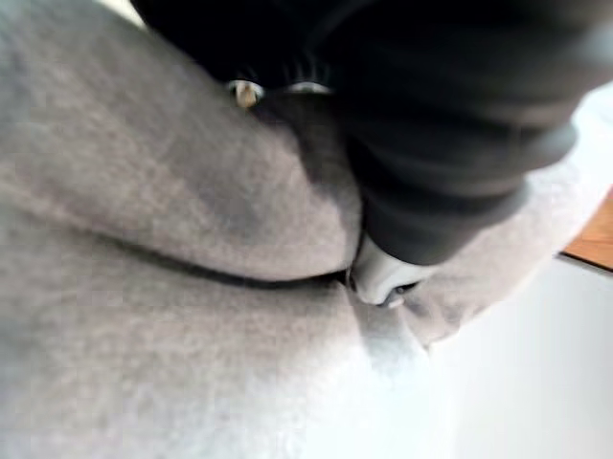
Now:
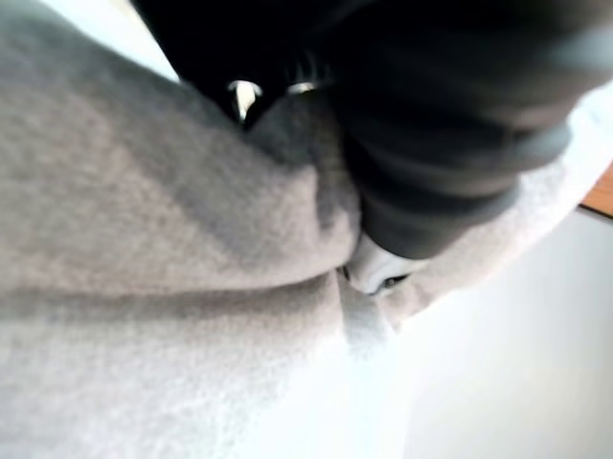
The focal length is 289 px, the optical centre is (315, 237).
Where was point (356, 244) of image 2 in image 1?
moved
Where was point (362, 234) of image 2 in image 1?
moved
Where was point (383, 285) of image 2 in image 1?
on the gripper
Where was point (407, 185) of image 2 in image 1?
on the gripper
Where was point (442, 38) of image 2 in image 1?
on the gripper
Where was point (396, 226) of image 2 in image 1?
on the gripper
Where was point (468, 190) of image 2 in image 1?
on the gripper
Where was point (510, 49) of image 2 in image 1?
on the gripper
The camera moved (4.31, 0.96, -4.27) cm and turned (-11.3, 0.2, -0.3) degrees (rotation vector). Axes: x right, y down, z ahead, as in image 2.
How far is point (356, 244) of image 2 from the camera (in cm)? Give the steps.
Match in image 1: it moved, so can't triangulate
Depth ≈ 7.6 cm
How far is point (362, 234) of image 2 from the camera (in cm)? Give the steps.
Match in image 1: it moved, so can't triangulate
Depth ≈ 7.6 cm
